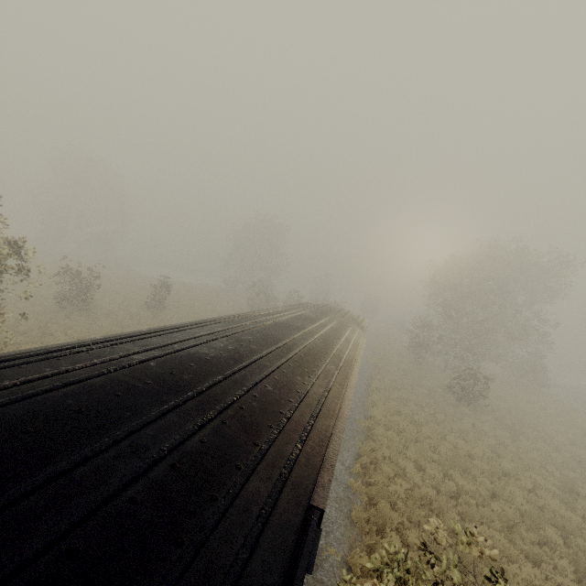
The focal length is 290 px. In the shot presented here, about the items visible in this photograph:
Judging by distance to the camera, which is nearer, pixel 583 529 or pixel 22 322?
pixel 583 529

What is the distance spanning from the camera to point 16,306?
19.6 metres

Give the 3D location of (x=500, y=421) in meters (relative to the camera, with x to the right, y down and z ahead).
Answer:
(14.33, 8.89, 20.25)

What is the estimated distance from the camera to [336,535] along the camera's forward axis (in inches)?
306

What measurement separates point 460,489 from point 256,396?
494 inches

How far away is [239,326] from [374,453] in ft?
31.4

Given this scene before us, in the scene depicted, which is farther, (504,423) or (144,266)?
(144,266)

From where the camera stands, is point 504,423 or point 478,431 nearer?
point 478,431

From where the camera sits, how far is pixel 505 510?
10891 mm

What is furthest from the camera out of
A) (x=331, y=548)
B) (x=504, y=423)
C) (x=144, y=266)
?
(x=144, y=266)

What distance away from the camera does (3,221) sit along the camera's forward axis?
10023 millimetres

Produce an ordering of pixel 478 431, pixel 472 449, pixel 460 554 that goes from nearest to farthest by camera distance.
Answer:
1. pixel 460 554
2. pixel 472 449
3. pixel 478 431

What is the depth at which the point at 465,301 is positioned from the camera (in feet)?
89.4

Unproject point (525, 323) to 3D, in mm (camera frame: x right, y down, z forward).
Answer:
(21364, 2823, 26969)

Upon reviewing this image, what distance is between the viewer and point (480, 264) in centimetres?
2728

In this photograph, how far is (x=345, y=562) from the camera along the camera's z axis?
23.6 feet

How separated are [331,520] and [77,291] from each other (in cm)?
2206

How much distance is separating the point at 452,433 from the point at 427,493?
657 centimetres

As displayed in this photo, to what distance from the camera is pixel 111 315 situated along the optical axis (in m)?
22.9

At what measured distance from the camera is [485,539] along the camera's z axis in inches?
135
